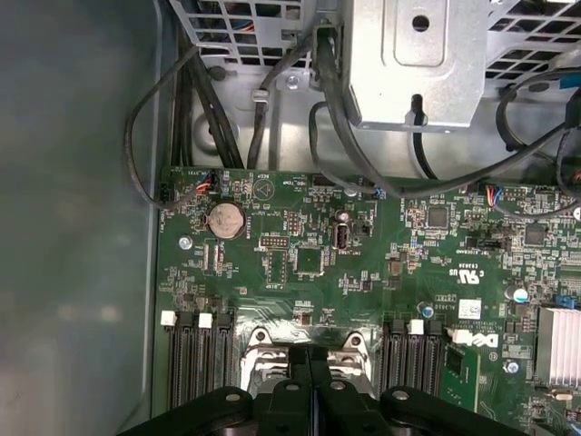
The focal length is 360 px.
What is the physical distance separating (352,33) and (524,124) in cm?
15.8

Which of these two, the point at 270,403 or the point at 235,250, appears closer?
the point at 270,403

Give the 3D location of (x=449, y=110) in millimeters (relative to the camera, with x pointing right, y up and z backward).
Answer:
(57, 40, -127)

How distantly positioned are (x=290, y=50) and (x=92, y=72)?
0.100m

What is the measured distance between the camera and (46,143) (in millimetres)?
115

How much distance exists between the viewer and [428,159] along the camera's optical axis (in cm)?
22.0

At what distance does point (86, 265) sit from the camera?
142mm

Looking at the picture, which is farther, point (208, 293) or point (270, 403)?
point (208, 293)

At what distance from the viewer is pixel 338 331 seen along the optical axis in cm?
21.1

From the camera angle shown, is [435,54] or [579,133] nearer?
[435,54]

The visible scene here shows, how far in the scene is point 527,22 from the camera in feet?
0.502

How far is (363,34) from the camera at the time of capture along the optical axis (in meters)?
0.127

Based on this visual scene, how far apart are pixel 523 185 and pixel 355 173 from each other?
9.8cm

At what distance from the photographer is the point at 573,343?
0.200 metres

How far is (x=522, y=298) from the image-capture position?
20.2cm

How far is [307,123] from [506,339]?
0.575ft

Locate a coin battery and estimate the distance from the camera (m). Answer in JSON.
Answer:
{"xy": [223, 220], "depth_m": 0.204}

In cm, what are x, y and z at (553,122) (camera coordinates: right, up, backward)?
(16.6, 6.3, -22.4)
